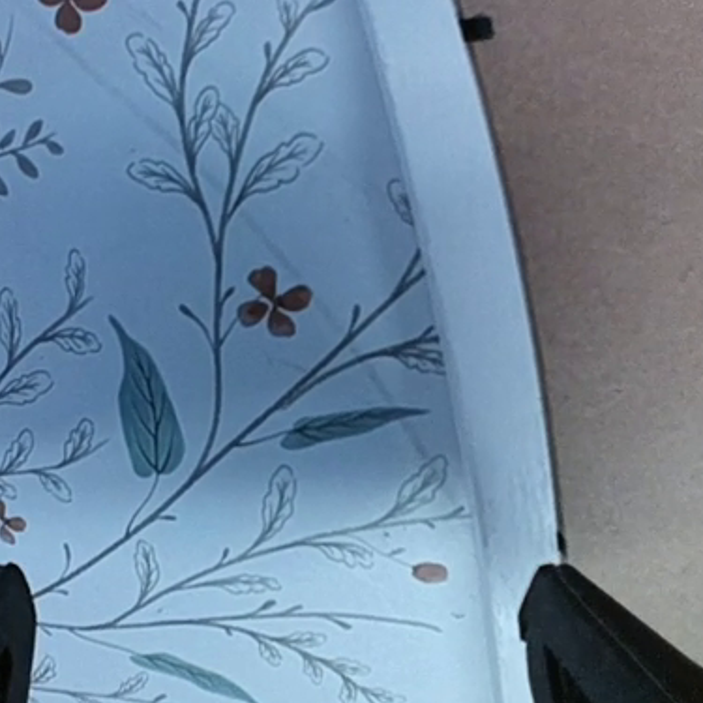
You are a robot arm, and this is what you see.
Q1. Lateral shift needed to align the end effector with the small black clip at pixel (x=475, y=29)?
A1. From here, 3.7 cm right.

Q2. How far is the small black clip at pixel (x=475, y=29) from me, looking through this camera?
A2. About 11.0 cm from the camera.

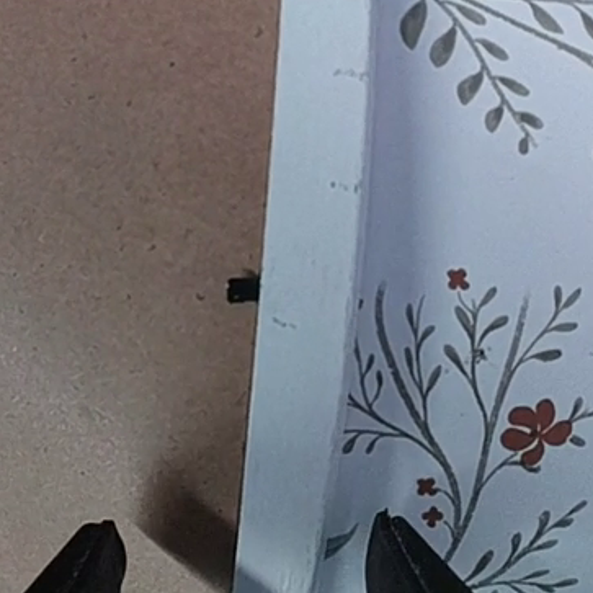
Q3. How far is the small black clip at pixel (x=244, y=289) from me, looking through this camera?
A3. About 9.7 cm from the camera.

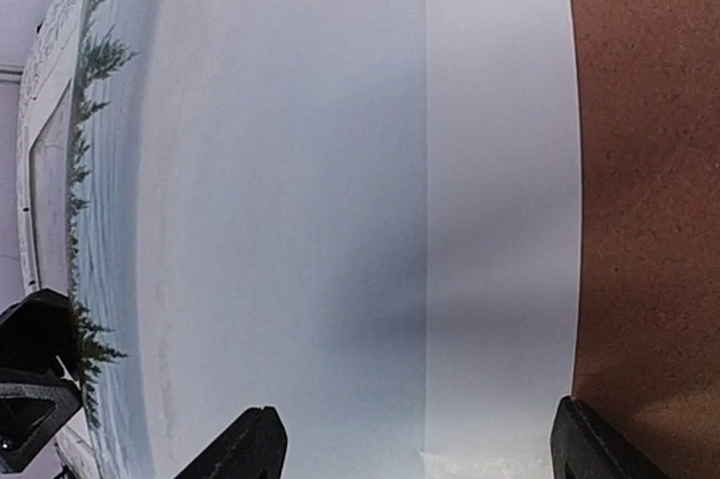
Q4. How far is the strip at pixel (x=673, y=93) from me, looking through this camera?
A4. About 8.2 cm from the camera.

